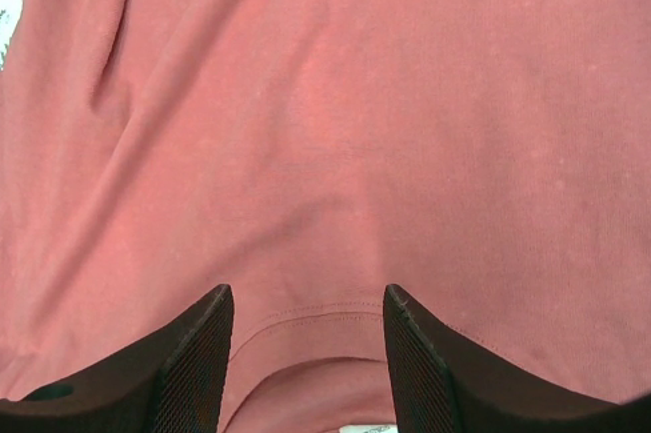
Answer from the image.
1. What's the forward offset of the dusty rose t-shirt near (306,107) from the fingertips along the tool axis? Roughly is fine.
about 12 cm
